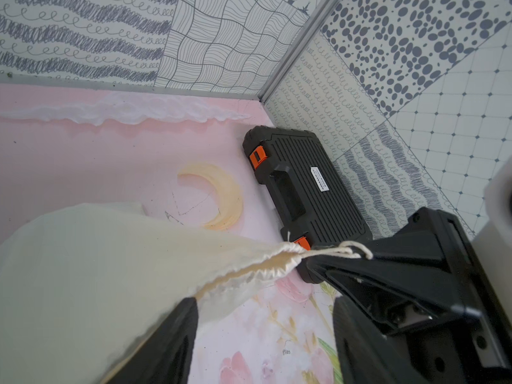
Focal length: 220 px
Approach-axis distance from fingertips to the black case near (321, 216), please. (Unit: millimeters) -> Counting only the direction the gripper points, the black case near (321, 216) is ahead of the jaw tips by 363 millimeters.
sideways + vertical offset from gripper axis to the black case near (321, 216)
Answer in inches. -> Aligning the claw with the black case near (321, 216) in the gripper's own frame takes 5.2 inches right and 7.9 inches down.
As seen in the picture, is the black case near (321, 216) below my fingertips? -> No.
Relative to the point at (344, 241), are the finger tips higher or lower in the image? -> In the image, the finger tips appear lower than the point at (344, 241).
